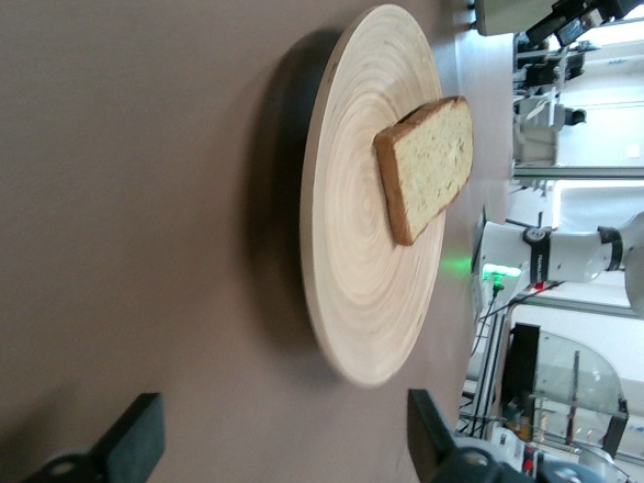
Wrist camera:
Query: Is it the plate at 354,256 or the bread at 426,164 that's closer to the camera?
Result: The plate is in front.
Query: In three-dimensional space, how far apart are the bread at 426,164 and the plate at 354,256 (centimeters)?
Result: They're about 13.4 centimeters apart.
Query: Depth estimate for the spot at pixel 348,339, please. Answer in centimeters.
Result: Close to 31.8 centimeters.
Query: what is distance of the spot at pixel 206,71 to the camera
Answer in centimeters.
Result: That's 21.3 centimeters.
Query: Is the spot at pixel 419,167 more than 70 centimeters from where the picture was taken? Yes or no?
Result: no
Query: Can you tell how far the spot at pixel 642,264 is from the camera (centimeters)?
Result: Its depth is about 83.4 centimeters.
